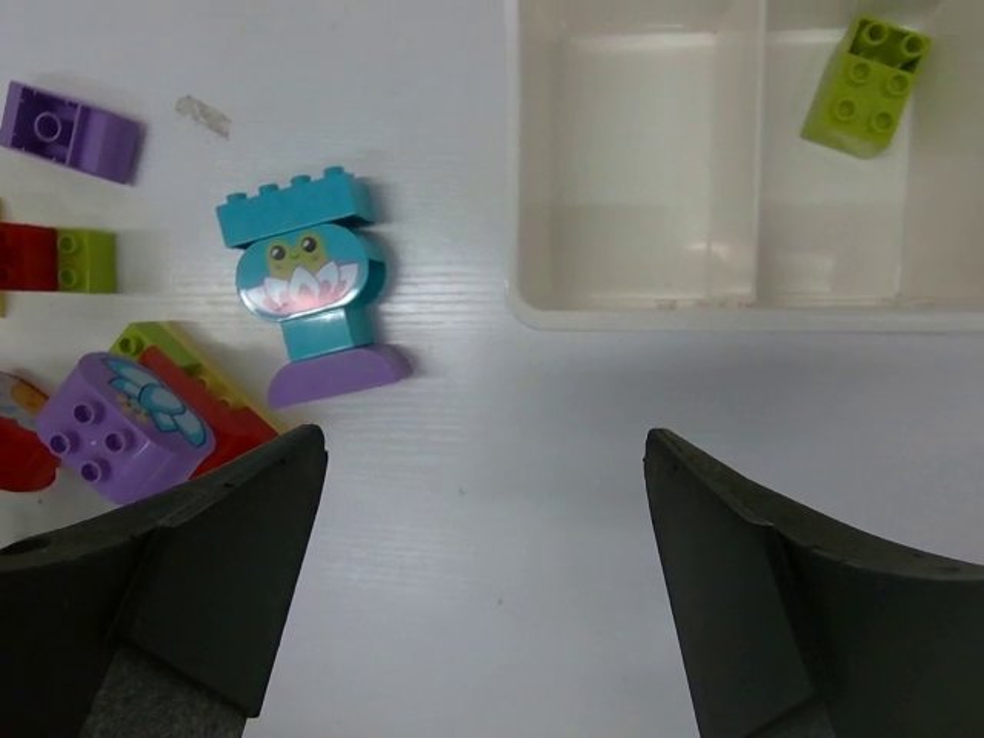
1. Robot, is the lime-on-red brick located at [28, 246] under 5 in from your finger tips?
No
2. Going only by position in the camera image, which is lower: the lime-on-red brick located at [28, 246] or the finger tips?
The finger tips
